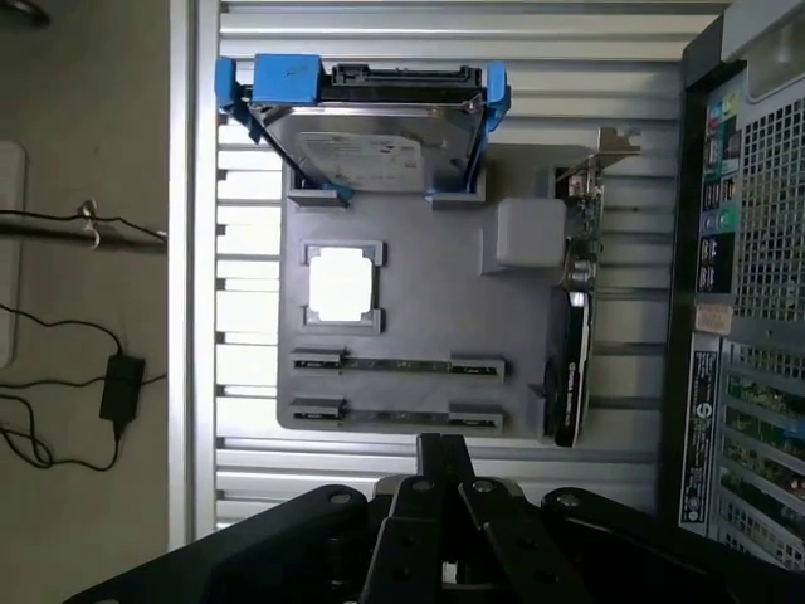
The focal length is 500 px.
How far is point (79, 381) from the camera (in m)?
1.279
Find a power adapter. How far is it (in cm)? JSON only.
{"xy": [123, 370], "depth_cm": 125.8}
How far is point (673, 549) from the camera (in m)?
0.086
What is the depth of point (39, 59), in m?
1.256
